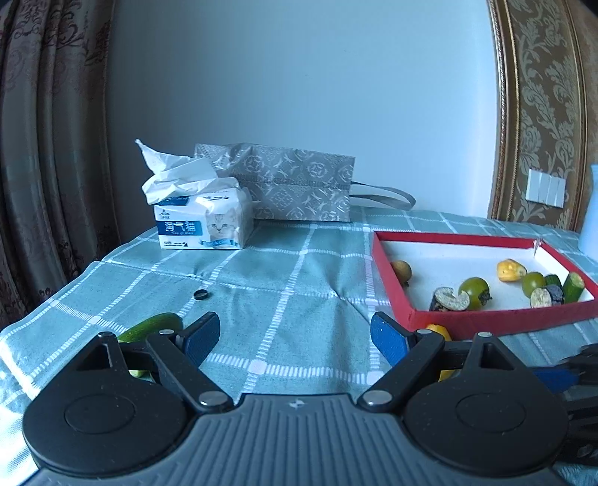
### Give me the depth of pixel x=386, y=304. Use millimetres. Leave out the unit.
267

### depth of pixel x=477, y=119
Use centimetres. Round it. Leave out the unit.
61

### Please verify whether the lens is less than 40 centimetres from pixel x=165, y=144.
No

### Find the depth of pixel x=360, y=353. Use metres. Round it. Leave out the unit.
0.20

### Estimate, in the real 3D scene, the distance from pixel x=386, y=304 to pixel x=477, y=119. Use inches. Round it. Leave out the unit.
27

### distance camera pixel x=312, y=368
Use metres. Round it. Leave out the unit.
0.19

